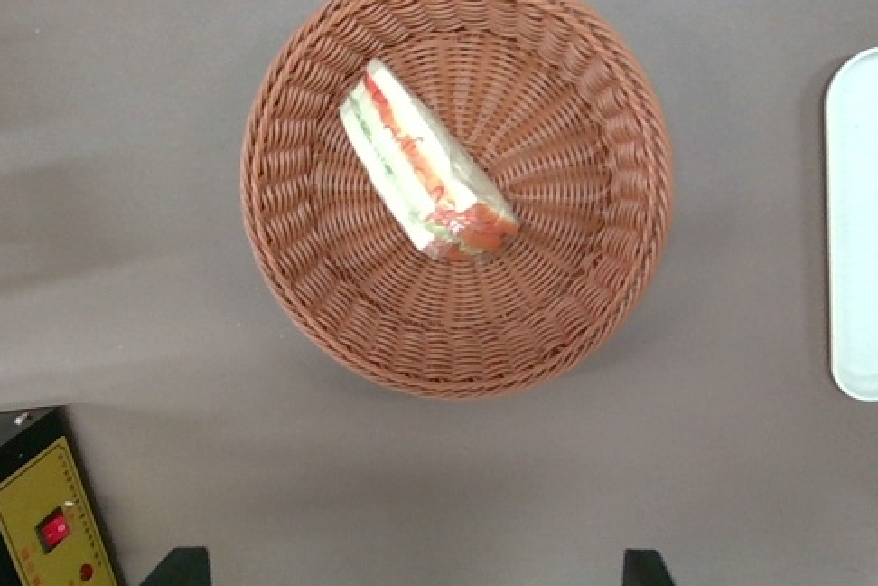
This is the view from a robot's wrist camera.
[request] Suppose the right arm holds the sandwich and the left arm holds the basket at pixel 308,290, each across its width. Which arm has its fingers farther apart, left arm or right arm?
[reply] Left arm.
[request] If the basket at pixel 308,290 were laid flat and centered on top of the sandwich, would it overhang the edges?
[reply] Yes.
